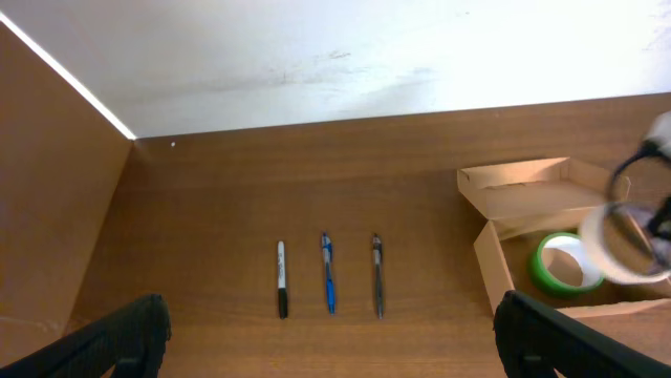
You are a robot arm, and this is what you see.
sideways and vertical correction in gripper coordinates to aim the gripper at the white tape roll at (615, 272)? right by 12.7 inches, then down by 7.3 inches
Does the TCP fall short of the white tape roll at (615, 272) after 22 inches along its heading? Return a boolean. false
